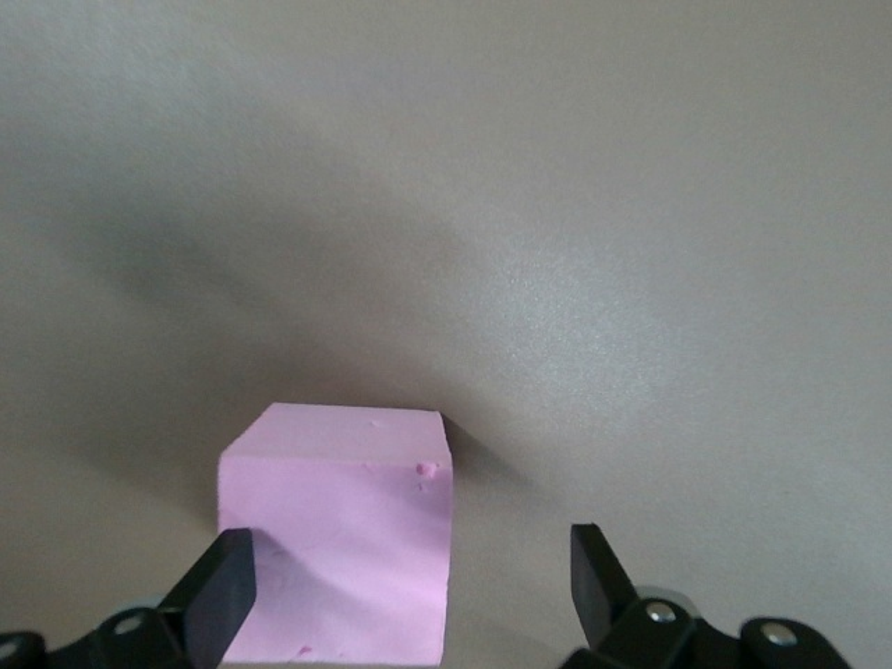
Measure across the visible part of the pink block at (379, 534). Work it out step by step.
True span ≈ 5.3 cm
Edge pixels: (254, 533), (450, 535)
Span in the image = sqrt((450 - 254)^2 + (535 - 533)^2) = 196 px
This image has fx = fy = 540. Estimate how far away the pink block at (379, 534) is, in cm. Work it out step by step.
Depth = focal length * true span / span in the image = 540 * 5.3 / 196 = 14.6 cm
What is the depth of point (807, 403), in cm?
21.2
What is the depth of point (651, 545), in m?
0.22
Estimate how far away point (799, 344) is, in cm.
20.9
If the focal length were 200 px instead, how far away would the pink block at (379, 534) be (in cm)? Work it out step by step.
Depth = focal length * true span / span in the image = 200 * 5.3 / 196 = 5.4 cm
